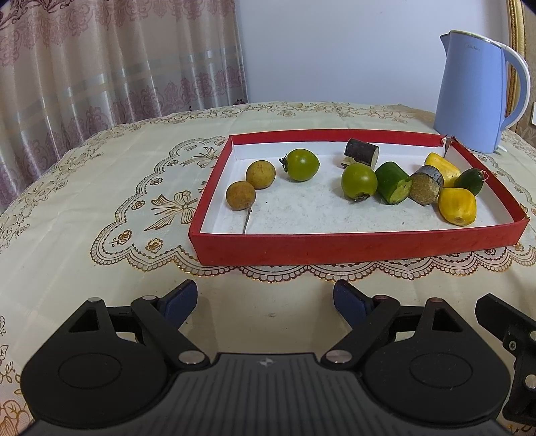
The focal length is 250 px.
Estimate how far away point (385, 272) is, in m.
0.17
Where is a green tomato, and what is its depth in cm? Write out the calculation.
Location: (302, 164)
Opposite edges: (292, 150), (310, 179)
Apparent span = sqrt((310 - 292)^2 + (179 - 150)^2) = 34 px
True span ≈ 3.5 cm
Distance = focal length * true span / apparent span = 250 * 3.5 / 34 = 25.7 cm
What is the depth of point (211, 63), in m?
1.02
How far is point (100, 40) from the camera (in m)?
0.54
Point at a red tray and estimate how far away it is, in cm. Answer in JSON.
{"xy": [335, 248], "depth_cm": 16.4}
